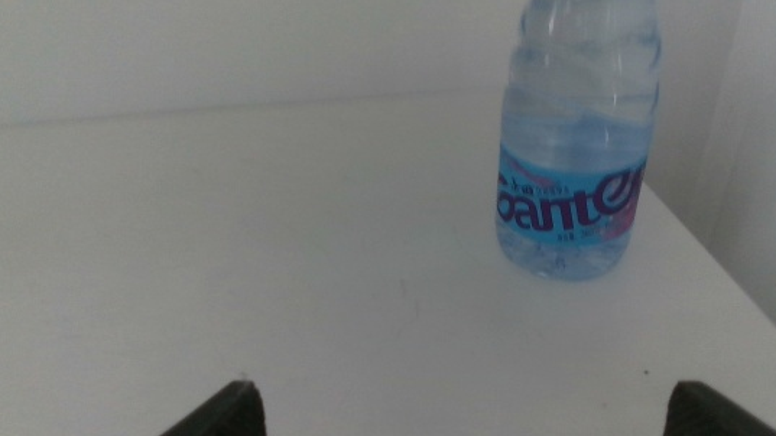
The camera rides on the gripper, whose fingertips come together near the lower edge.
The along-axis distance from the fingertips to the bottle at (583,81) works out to 0.159 metres.
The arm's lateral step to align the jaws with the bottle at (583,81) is 0.052 metres right.
